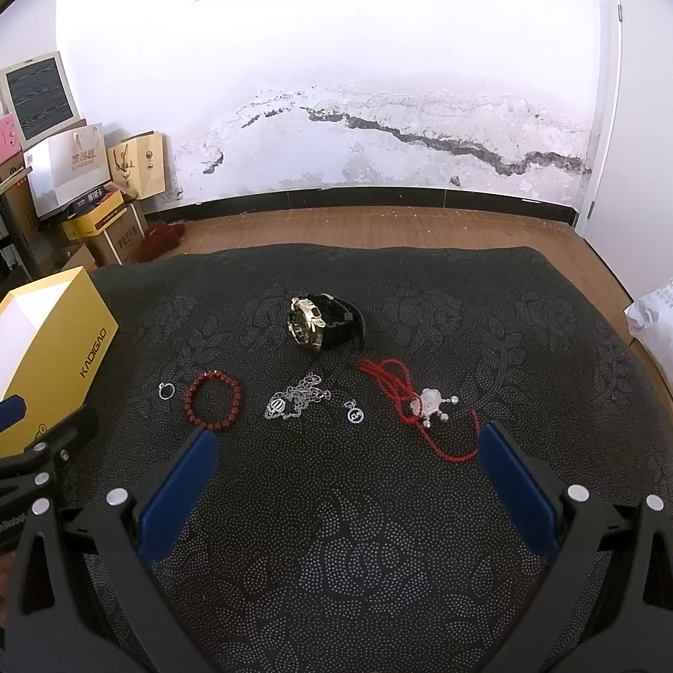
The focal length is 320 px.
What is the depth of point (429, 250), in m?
0.443
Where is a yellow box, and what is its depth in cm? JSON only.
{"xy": [95, 220], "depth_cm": 97.7}
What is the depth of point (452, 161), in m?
1.312
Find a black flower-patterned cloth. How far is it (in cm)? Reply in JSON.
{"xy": [334, 547], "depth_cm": 19.4}
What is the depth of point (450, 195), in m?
1.436
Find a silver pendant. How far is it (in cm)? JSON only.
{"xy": [432, 398], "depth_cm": 26.9}
